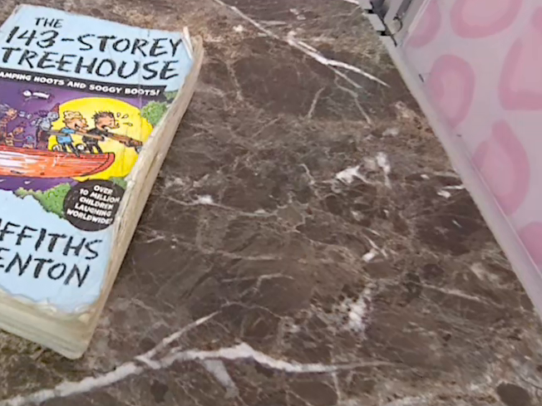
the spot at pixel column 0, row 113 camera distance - 27.7 centimetres.
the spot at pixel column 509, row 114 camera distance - 46.8 centimetres.
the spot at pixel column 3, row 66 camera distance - 30.1 centimetres.
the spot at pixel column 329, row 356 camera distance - 28.5 centimetres.
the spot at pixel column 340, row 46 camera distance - 45.2 centimetres.
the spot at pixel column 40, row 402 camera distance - 22.3 centimetres.
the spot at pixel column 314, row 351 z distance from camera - 28.4 centimetres.
